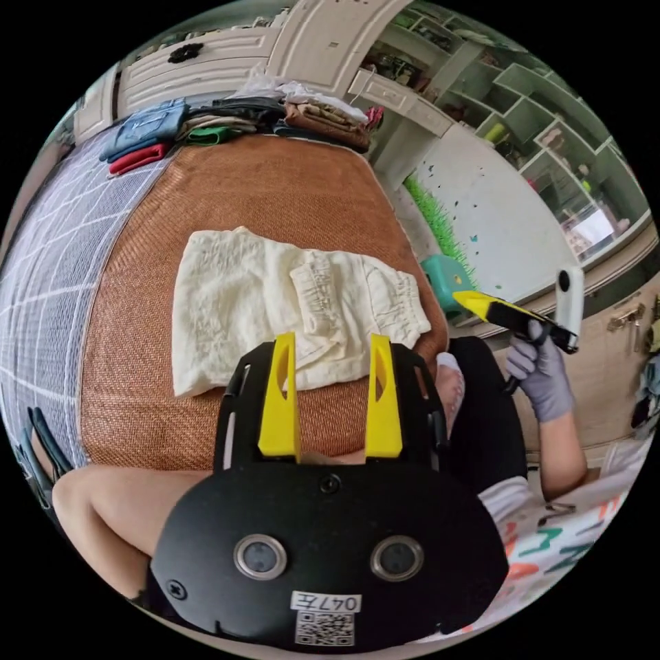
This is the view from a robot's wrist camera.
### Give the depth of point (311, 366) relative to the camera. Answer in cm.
Maybe 33.5 cm.

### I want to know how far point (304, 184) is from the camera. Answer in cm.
Depth: 52.3 cm.

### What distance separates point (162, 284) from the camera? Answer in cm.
Close to 30.0 cm.

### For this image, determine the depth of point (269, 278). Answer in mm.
I'd estimate 376 mm.

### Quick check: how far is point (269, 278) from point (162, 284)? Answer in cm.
Best guess: 23.7 cm.

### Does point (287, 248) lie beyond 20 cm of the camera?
yes

